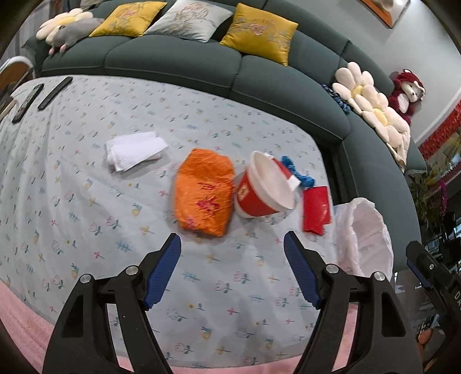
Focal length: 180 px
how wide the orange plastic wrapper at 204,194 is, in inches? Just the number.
3.3
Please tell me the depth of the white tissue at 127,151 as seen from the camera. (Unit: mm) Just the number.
244
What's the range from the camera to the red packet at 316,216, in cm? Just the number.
29.3
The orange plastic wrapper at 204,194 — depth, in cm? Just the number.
24.9
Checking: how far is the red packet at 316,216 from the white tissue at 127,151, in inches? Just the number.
13.4
